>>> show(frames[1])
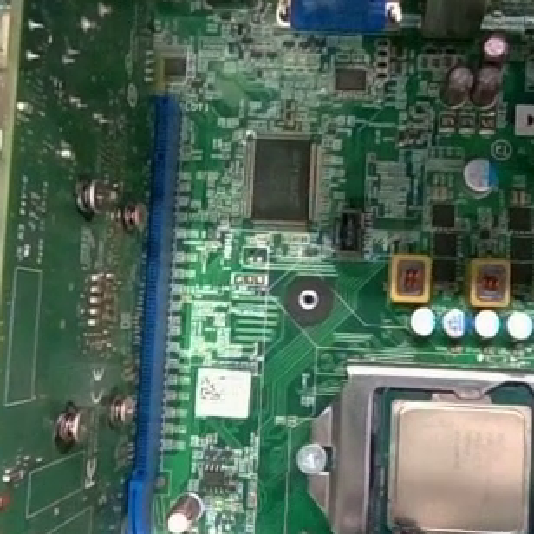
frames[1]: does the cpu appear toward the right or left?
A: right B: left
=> A
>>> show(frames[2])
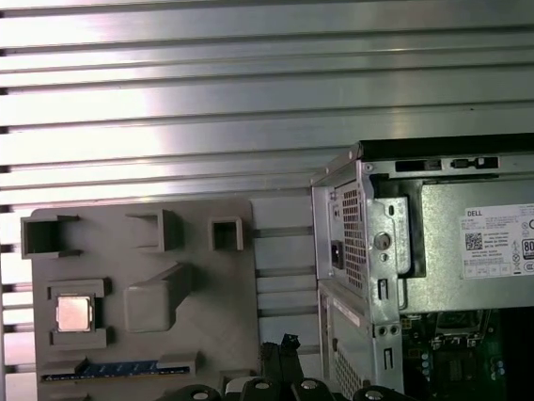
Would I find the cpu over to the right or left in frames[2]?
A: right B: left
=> B
